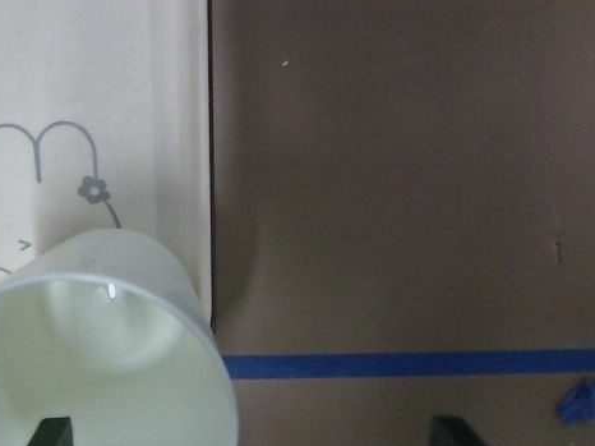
(1) If each half of the frame held a separate inventory, which half's inventory, right or left, would be missing the bunny drawing at pixel (37, 196)?
Solution: right
(2) Which side of the image centre is crowded by the brown paper table cover at pixel (413, 138), right or left?
Solution: right
